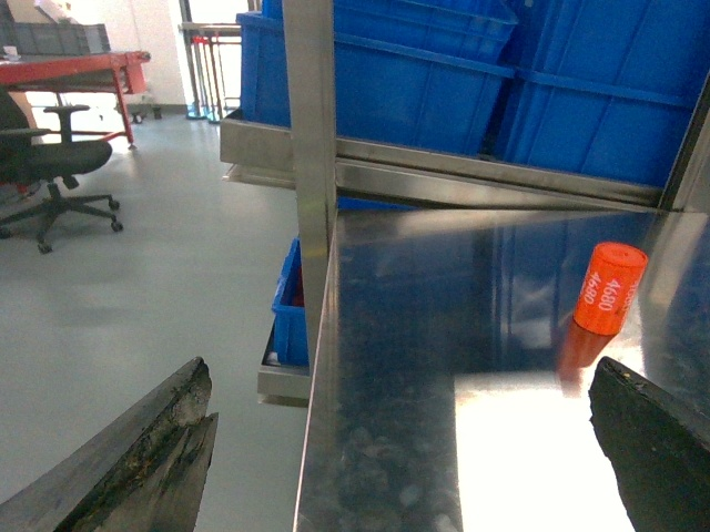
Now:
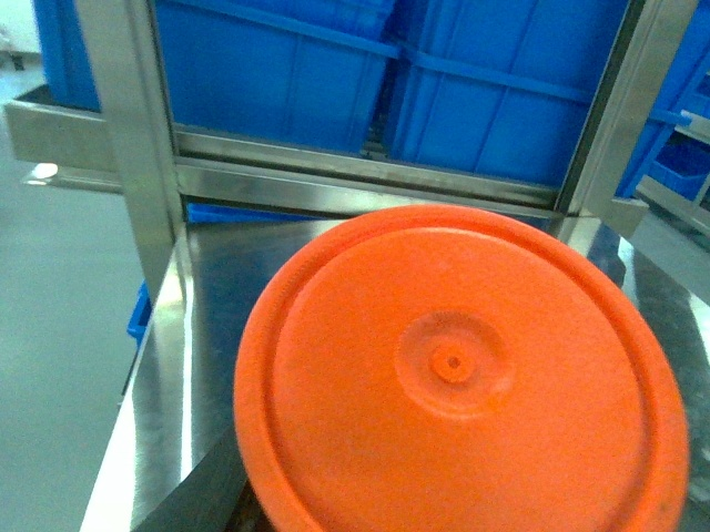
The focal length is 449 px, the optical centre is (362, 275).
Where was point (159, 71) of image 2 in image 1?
[333, 91]
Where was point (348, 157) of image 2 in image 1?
[469, 159]
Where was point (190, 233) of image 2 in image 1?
[339, 217]
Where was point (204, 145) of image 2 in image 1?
[356, 149]
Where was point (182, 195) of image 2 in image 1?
[337, 187]
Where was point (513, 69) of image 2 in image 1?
[617, 81]
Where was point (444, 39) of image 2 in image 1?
[555, 58]
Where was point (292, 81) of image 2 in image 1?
[423, 100]
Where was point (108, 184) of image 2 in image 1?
[280, 181]
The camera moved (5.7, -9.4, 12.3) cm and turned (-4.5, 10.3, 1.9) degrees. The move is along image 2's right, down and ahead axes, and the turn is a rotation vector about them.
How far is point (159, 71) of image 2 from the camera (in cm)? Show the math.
In image 1: (333, 91)
Lens distortion: small
Corrected for the turn = (333, 91) rotated by (4.5, -10.3, -1.9) degrees = (240, 44)
Parallax in x = 240 − 159 = 81 px
Pixels from centre = 240 − 362 = -122 px
Depth = (focal length × move right − pixels from centre × move ahead) / parallax = (449 × 5.7 − (-122) × 12.3) / 81 = (2559.3 − (-1500.6)) / 81 = 4059.9 / 81 = 50.1 cm
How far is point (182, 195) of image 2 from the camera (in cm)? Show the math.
In image 1: (337, 187)
Lens distortion: small
Corrected for the turn = (337, 187) rotated by (4.5, -10.3, -1.9) degrees = (249, 149)
Parallax in x = 249 − 182 = 67 px
Pixels from centre = 249 − 362 = -113 px
Depth = (focal length × move right − pixels from centre × move ahead) / parallax = (449 × 5.7 − (-113) × 12.3) / 67 = (2559.3 − (-1389.9)) / 67 = 3949.2 / 67 = 58.9 cm
